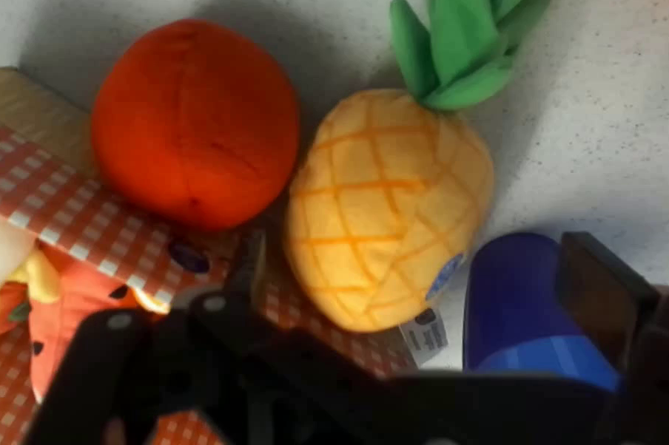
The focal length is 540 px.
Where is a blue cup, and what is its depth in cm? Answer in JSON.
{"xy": [512, 304], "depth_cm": 22.2}
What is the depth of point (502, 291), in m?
0.231
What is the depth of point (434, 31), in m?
0.188
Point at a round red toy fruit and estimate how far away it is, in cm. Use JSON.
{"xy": [195, 123], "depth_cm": 18.6}
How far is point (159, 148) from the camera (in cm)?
18.7
